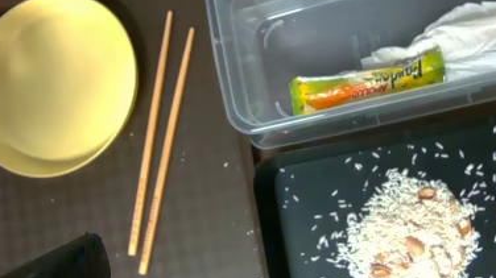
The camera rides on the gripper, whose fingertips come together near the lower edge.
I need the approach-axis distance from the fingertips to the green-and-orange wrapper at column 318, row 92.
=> 0.275 m forward.
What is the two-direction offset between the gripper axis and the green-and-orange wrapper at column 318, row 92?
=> 0.003 m right, then 0.063 m down.
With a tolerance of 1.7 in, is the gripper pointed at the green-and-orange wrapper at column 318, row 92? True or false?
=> False
